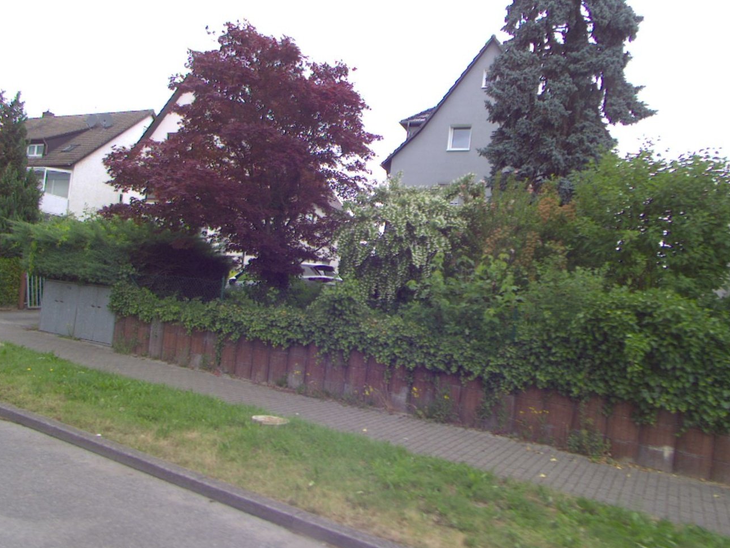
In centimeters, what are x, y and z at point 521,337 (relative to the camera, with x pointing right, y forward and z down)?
(219, 786, 87)

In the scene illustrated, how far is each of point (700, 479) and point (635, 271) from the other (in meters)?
3.35

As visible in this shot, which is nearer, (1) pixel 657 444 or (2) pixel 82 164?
(1) pixel 657 444

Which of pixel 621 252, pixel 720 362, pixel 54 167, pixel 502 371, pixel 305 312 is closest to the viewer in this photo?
pixel 720 362

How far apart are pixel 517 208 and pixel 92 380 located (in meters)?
8.00

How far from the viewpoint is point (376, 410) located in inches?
335

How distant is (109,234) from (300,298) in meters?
4.63

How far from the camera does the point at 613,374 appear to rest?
7098 millimetres

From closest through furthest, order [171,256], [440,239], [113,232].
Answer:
[440,239] → [113,232] → [171,256]

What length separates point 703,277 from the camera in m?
8.97

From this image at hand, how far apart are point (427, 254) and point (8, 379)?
273 inches

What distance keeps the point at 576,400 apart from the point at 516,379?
2.63 ft

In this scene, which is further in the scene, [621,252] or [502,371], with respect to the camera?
[621,252]

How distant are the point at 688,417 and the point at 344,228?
733 cm

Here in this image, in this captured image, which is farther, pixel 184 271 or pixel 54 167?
pixel 54 167

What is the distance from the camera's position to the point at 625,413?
7086 mm

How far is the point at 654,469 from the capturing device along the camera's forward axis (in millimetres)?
6841

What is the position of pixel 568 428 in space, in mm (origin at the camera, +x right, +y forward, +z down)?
(2710, 7412, 1986)

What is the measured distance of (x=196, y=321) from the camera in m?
10.7

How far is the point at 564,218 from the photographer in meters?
9.93

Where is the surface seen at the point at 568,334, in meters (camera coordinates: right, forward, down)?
(2.71, 7.51, 0.78)

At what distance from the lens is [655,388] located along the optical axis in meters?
6.82

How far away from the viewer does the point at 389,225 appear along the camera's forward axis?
11.7 meters
